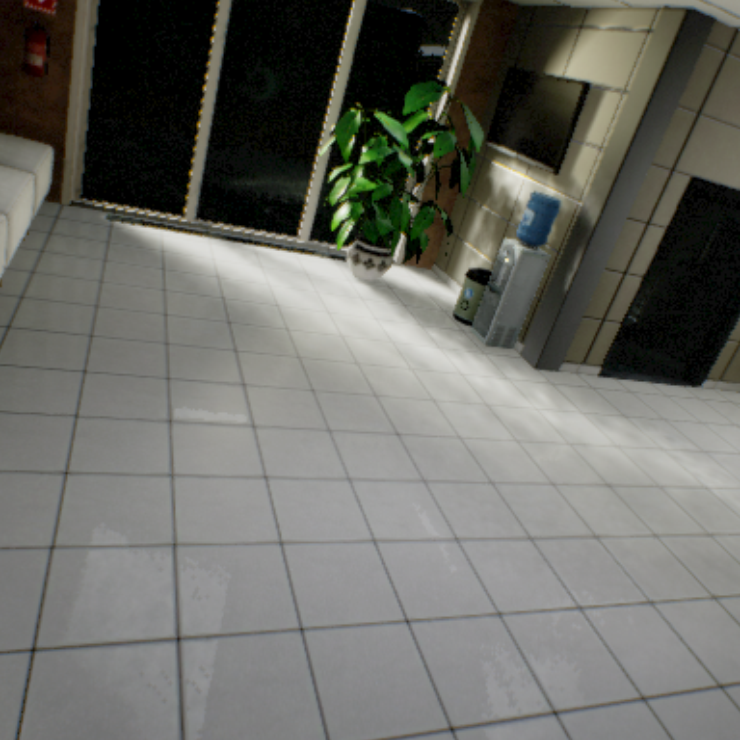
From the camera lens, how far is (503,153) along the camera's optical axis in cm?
695

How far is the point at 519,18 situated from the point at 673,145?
2.79 m

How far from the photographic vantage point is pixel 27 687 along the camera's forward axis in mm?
2171

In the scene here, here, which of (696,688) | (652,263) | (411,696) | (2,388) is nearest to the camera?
(411,696)

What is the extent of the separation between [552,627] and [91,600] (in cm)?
211

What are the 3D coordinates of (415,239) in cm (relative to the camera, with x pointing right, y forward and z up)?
(54, 724, 156)

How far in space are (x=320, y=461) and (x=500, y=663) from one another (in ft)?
4.94

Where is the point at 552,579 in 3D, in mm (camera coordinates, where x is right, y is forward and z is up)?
(993, 3393, -1126)

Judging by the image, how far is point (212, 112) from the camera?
262 inches

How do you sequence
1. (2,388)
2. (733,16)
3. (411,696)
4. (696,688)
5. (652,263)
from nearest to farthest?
(411,696) < (696,688) < (2,388) < (733,16) < (652,263)

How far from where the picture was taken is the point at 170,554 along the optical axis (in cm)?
284

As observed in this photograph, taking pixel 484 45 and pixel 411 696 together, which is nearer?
pixel 411 696

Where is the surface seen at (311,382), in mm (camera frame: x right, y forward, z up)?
(-431, 4600, -81)

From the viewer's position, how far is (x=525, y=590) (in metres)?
3.26

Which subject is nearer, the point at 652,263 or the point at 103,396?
the point at 103,396

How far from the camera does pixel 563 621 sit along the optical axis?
3.14 m

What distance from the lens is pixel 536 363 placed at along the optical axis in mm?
6059

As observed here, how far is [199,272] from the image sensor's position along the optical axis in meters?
5.91

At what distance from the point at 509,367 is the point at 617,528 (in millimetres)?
2239

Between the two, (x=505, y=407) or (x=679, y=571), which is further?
(x=505, y=407)

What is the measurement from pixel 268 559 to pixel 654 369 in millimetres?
5366

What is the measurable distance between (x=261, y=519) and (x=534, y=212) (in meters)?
4.00

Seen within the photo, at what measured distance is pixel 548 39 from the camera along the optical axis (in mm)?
6354
